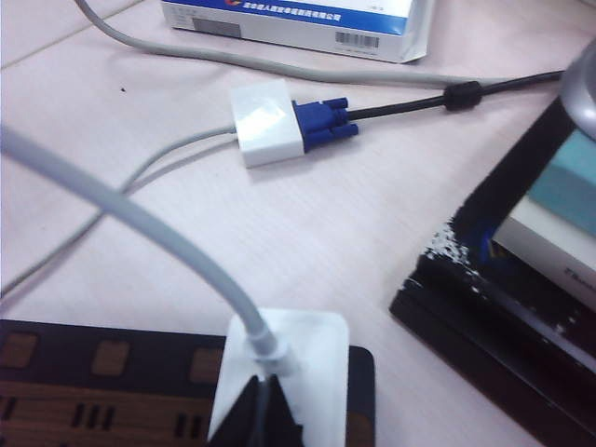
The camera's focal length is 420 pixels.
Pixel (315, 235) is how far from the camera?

22.6 cm or so.

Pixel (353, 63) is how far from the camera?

28.6 cm or so.

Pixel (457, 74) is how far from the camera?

27.8 cm or so.

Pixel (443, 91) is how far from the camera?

26.4 cm or so.

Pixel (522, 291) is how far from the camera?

15.8 cm or so.

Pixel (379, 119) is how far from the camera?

26.2 cm or so.

